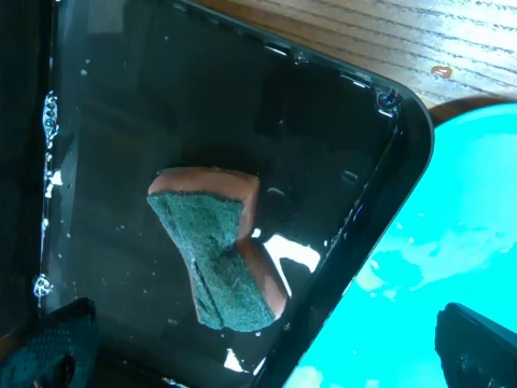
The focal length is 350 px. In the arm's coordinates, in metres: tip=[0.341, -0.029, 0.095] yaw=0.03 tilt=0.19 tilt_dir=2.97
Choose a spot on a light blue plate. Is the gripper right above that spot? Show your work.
Light blue plate: at (495, 243)
Where the gripper would land: (301, 187)
Offset right in the image ~ 0.097 m
Offset up in the image ~ -0.022 m
Image right, in the arm's axes = (cos(yaw), sin(yaw)) = (cos(0.03), sin(0.03)) = (1.000, 0.030)
Image up, in the arm's axes = (-sin(yaw), cos(yaw)) = (-0.030, 1.000)
Move = offset right * image right + offset up * image up = 0.097 * (1.000, 0.030) + (-0.022) * (-0.030, 1.000) = (0.098, -0.019) m
New position = tip + move = (0.341, -0.029) + (0.098, -0.019) = (0.439, -0.048) m
Distance to move = sqrt(0.098**2 + (-0.019)**2) = 0.100 m
Lined up (within 0.02 m)? 0.100 >= 0.02, so no
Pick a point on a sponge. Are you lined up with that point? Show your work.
Sponge: at (200, 198)
Where the gripper would land: (301, 187)
Offset right in the image ~ -0.046 m
Offset up in the image ~ 0.000 m
Image right, in the arm's axes = (cos(yaw), sin(yaw)) = (cos(0.03), sin(0.03)) = (1.000, 0.030)
Image up, in the arm's axes = (-sin(yaw), cos(yaw)) = (-0.030, 1.000)
Move = offset right * image right + offset up * image up = -0.046 * (1.000, 0.030) + 0.000 * (-0.030, 1.000) = (-0.046, -0.001) m
New position = tip + move = (0.341, -0.029) + (-0.046, -0.001) = (0.295, -0.030) m
Distance to move = sqrt((-0.046)**2 + (-0.001)**2) = 0.046 m
Lined up (within 0.02 m)? 0.046 >= 0.02, so no
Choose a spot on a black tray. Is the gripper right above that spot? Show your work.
Black tray: at (170, 87)
Where the gripper would land: (301, 187)
Offset right in the image ~ -0.068 m
Offset up in the image ~ 0.047 m
Image right, in the arm's axes = (cos(yaw), sin(yaw)) = (cos(0.03), sin(0.03)) = (1.000, 0.030)
Image up, in the arm's axes = (-sin(yaw), cos(yaw)) = (-0.030, 1.000)
Move = offset right * image right + offset up * image up = -0.068 * (1.000, 0.030) + 0.047 * (-0.030, 1.000) = (-0.069, 0.045) m
New position = tip + move = (0.341, -0.029) + (-0.069, 0.045) = (0.272, 0.016) m
Distance to move = sqrt((-0.069)**2 + 0.045**2) = 0.082 m
Lined up (within 0.02 m)? 0.082 >= 0.02, so no
